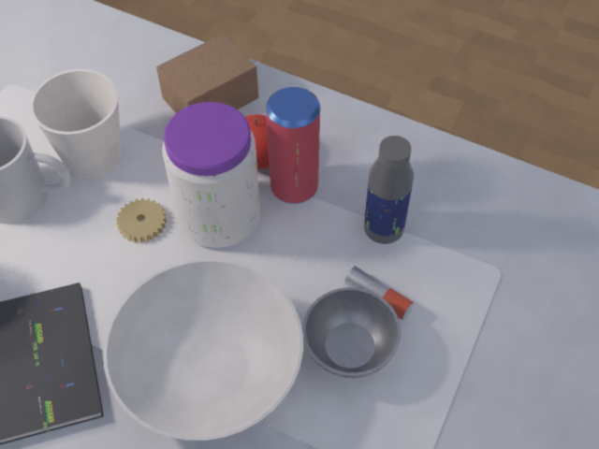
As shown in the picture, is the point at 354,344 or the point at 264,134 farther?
the point at 264,134

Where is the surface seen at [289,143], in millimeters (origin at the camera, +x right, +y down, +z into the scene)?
(-10, -79, 822)

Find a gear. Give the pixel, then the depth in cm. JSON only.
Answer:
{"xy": [145, 226], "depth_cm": 88.3}

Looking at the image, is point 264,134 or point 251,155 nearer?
point 251,155

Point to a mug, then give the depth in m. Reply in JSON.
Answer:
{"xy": [23, 174], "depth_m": 0.855}

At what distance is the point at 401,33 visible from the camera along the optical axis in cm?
236.1

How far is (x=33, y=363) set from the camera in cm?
79.4

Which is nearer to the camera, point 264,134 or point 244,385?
point 244,385

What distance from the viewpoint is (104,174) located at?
930 mm

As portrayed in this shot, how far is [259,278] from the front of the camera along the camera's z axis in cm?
79.8

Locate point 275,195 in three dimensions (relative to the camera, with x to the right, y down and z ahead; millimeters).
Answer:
(-26, -32, 908)

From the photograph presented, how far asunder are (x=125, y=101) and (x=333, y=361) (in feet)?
1.363

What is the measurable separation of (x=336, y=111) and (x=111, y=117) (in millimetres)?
268

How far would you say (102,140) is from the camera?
2.876 ft

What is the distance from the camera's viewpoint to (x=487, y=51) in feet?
7.607

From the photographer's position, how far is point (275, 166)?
2.833 ft

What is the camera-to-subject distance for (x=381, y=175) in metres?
0.798

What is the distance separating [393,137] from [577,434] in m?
0.321

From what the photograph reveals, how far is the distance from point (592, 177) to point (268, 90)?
51.75 inches
